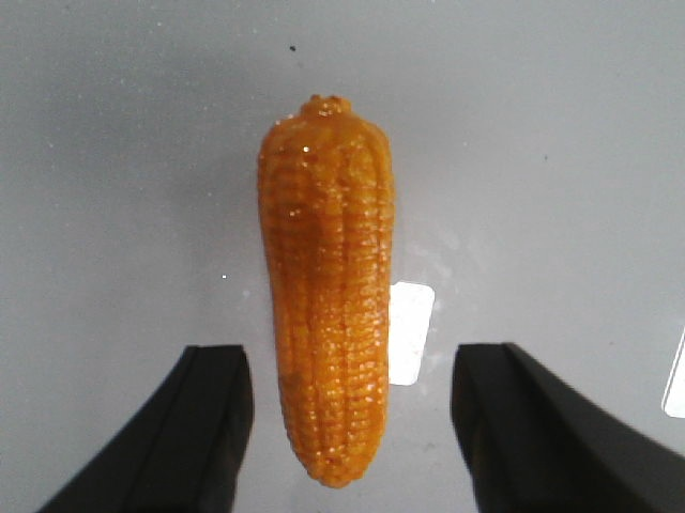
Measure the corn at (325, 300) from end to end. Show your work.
Real size ≈ 13.2 cm
Edge pixels: (325, 98), (325, 484)
Size in pixels = 484 - 98 = 386 px
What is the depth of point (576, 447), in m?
0.078
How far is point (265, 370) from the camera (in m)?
0.206
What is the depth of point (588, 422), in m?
0.081
